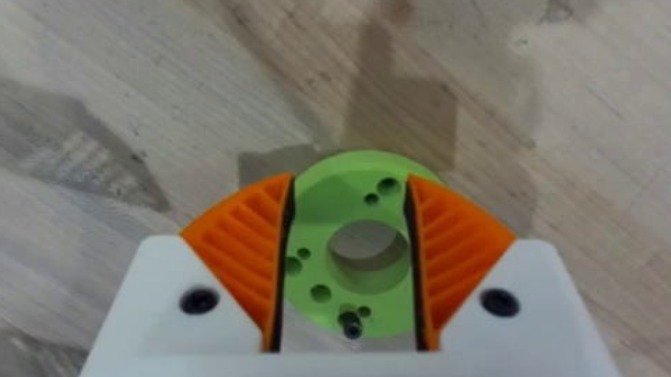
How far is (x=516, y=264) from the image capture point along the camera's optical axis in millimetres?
130

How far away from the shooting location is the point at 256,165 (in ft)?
0.768

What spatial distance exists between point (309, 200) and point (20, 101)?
5.47 inches

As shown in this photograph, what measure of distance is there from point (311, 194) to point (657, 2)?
0.157m

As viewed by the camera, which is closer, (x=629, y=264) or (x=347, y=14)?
(x=347, y=14)

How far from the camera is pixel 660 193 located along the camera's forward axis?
0.230 m

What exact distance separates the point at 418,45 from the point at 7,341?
27.1 centimetres

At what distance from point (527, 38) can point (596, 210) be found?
0.088 meters

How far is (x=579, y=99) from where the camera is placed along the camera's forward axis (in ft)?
0.703

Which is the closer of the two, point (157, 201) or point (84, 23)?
point (84, 23)

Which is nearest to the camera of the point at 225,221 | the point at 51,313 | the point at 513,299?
the point at 513,299

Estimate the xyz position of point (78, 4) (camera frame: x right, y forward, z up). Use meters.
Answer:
(-0.107, 0.209, 0.077)

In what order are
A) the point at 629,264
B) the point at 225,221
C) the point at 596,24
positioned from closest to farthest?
the point at 225,221 → the point at 596,24 → the point at 629,264

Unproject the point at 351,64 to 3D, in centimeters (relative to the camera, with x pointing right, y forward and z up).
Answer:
(0.7, 21.3, 5.2)

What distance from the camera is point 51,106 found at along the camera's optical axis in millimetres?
228

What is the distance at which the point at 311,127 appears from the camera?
22.5 cm

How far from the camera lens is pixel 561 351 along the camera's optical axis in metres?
0.108

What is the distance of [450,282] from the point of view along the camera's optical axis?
0.132 metres

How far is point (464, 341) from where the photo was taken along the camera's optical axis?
0.364ft

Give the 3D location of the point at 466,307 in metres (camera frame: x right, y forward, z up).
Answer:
(0.030, 0.118, -0.027)

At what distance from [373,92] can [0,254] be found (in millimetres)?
207

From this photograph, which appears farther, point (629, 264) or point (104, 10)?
point (629, 264)

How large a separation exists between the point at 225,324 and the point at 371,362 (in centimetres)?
3.4
